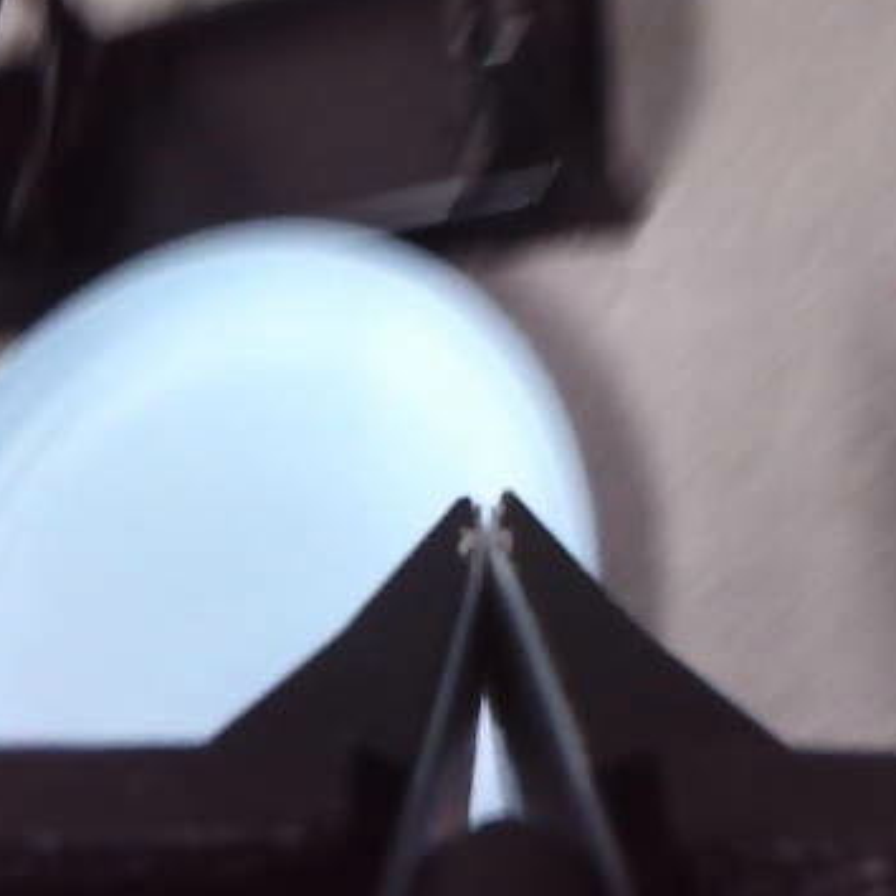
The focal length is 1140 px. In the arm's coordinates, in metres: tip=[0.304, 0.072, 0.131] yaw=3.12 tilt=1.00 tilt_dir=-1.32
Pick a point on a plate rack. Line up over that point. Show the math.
Plate rack: pixel (292, 120)
Where the gripper would land: (710, 744)
Offset right in the image ≈ -0.109 m
Offset up in the image ≈ 0.191 m
Image right, in the arm's axes = (cos(yaw), sin(yaw)) = (cos(3.12), sin(3.12)) = (-1.000, 0.022)
Image up, in the arm's axes = (-sin(yaw), cos(yaw)) = (-0.022, -1.000)
Move = offset right * image right + offset up * image up = -0.109 * (-1.000, 0.022) + 0.191 * (-0.022, -1.000) = (0.105, -0.193) m
Target = tip + move = (0.304, 0.072) + (0.105, -0.193) = (0.409, -0.121) m
Length of the move = sqrt(0.105^2 + (-0.193)^2) = 0.220 m
Lined up to begin with (within 0.02 m)? 0.220 >= 0.02, so no
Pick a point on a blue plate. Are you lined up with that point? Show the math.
Blue plate: pixel (203, 487)
Where the gripper would land: (710, 744)
Offset right in the image ≈ -0.131 m
Offset up in the image ≈ 0.075 m
Image right, in the arm's axes = (cos(yaw), sin(yaw)) = (cos(3.12), sin(3.12)) = (-1.000, 0.022)
Image up, in the arm's axes = (-sin(yaw), cos(yaw)) = (-0.022, -1.000)
Move = offset right * image right + offset up * image up = -0.131 * (-1.000, 0.022) + 0.075 * (-0.022, -1.000) = (0.129, -0.078) m
Target = tip + move = (0.304, 0.072) + (0.129, -0.078) = (0.433, -0.006) m
Length of the move = sqrt(0.129^2 + (-0.078)^2) = 0.151 m
Lined up (within 0.02 m)? 0.151 >= 0.02, so no
